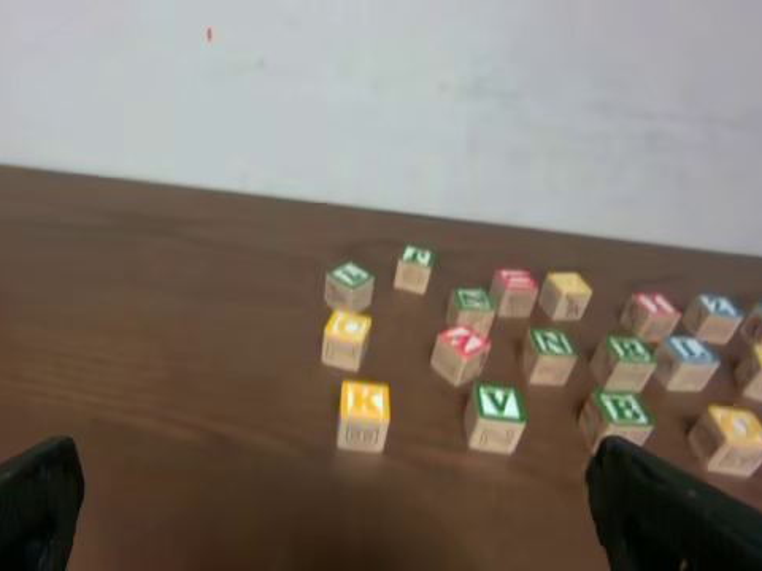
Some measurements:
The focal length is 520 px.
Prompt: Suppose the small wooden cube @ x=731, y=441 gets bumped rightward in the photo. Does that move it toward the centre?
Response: No.

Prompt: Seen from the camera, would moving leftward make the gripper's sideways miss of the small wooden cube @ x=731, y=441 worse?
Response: Yes.

